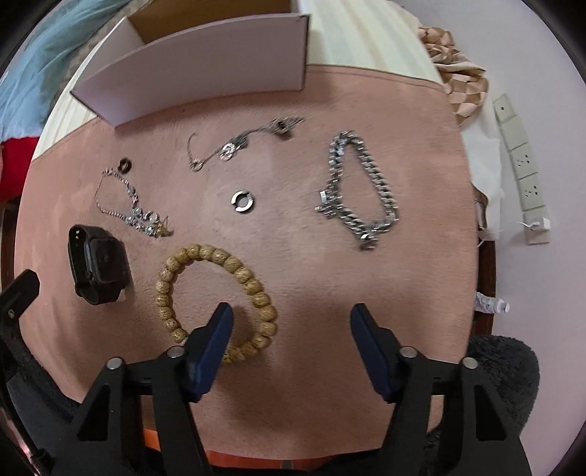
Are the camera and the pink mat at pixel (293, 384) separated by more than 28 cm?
nope

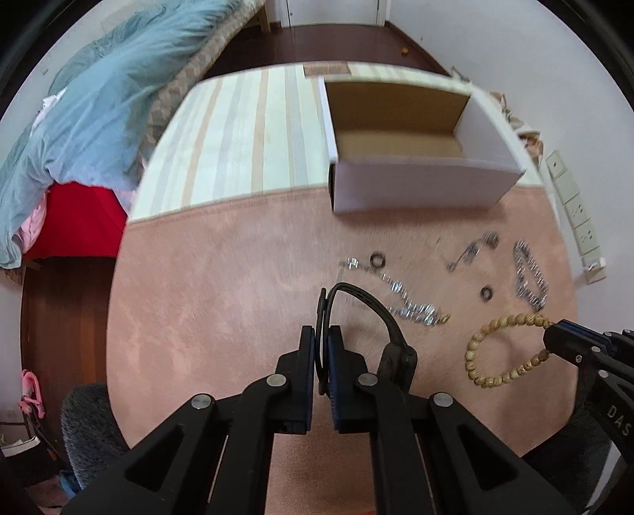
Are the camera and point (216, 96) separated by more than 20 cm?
yep

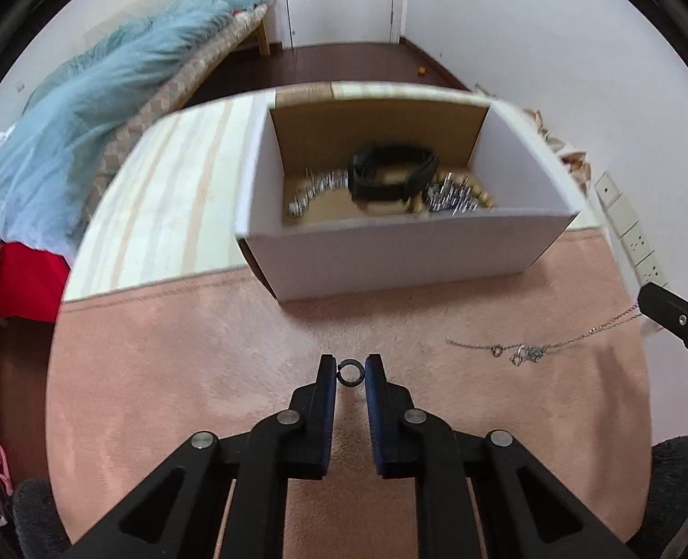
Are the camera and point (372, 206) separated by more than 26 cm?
nope

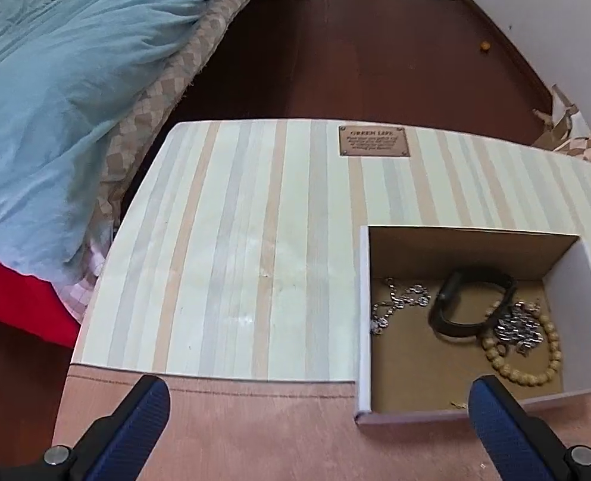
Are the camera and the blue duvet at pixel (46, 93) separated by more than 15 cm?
yep

